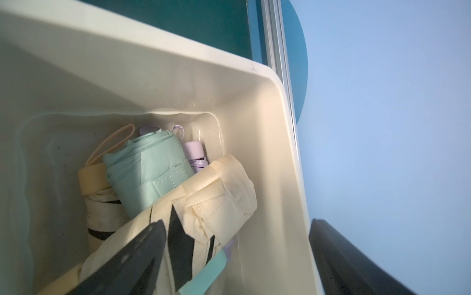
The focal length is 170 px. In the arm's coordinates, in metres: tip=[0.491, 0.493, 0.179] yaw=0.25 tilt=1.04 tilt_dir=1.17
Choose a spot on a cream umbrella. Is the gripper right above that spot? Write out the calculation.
Cream umbrella: pixel (216, 194)
Going straight down, the gripper lands at: (206, 227)
Error right in the picture ≈ 0.007 m
Error up in the picture ≈ 0.021 m
Picture right, in the arm's axes = (cos(yaw), sin(yaw)) = (cos(0.25), sin(0.25)) = (0.969, 0.247)
Picture up, in the arm's axes = (-sin(yaw), cos(yaw)) = (-0.247, 0.969)
Move = error right · picture right + error up · picture up = 0.007 · (0.969, 0.247) + 0.021 · (-0.247, 0.969) = (0.002, 0.022) m
Goal = tip + move = (0.491, 0.493) + (0.002, 0.022) = (0.493, 0.515) m
Distance to move = √(0.002² + 0.022²) = 0.022 m
Lined up (within 0.02 m)? 0.022 ≥ 0.02, so no
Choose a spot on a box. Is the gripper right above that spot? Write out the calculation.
Box: pixel (255, 114)
Going straight down, the gripper lands at: (206, 227)
Error right in the picture ≈ 0.062 m
Error up in the picture ≈ 0.102 m
Picture right, in the arm's axes = (cos(yaw), sin(yaw)) = (cos(0.25), sin(0.25)) = (0.969, 0.247)
Picture up, in the arm's axes = (-sin(yaw), cos(yaw)) = (-0.247, 0.969)
Move = error right · picture right + error up · picture up = 0.062 · (0.969, 0.247) + 0.102 · (-0.247, 0.969) = (0.035, 0.114) m
Goal = tip + move = (0.491, 0.493) + (0.035, 0.114) = (0.526, 0.607) m
Distance to move = √(0.035² + 0.114²) = 0.119 m
Lined up (within 0.02 m)? 0.119 ≥ 0.02, so no
